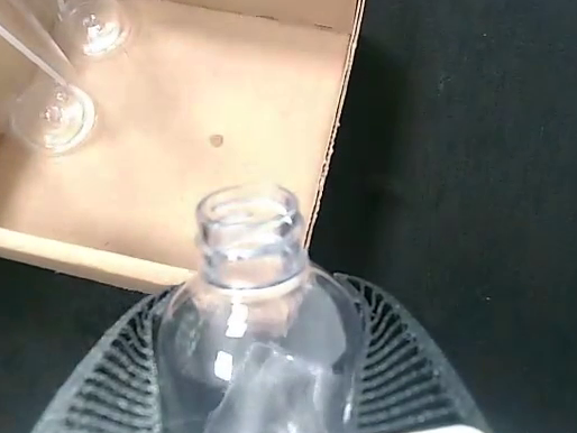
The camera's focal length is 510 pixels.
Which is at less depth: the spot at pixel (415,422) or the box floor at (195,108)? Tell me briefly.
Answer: The spot at pixel (415,422) is the nearer one.
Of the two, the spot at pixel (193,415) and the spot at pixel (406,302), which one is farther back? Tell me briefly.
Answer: Farther: the spot at pixel (406,302)
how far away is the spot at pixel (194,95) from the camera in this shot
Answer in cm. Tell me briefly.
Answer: 24.0 cm from the camera.
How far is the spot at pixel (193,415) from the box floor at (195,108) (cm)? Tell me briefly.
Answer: ~16.8 cm
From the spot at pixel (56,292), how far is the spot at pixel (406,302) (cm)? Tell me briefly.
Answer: It's about 14.7 cm.
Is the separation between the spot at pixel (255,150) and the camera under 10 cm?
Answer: Nope
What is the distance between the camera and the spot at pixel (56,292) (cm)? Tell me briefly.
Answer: I'd say 21.5 cm.
